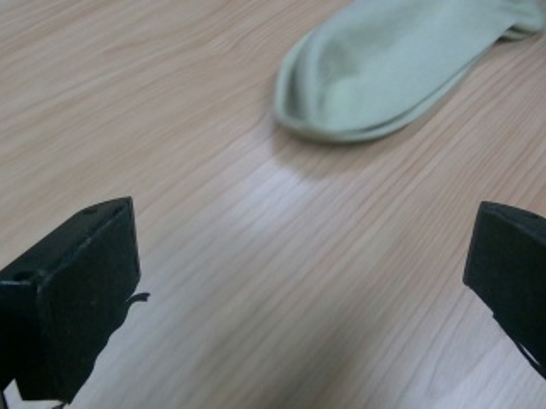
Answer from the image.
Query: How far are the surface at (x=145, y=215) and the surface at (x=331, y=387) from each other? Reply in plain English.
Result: 9.9cm or so.
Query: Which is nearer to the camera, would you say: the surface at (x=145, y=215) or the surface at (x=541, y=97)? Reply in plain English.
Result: The surface at (x=145, y=215) is nearer.
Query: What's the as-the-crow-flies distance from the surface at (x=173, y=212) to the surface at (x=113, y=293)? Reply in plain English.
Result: Close to 7.9cm.
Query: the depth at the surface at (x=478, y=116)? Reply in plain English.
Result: Approximately 19.0cm.
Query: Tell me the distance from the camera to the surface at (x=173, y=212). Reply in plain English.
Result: The camera is 15.8cm from the surface at (x=173, y=212).
